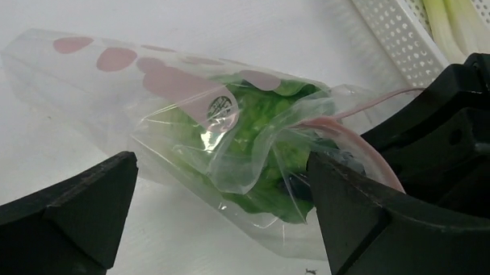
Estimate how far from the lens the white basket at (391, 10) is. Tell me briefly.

About 339 millimetres from the camera.

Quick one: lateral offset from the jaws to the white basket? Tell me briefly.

About 178 millimetres right.

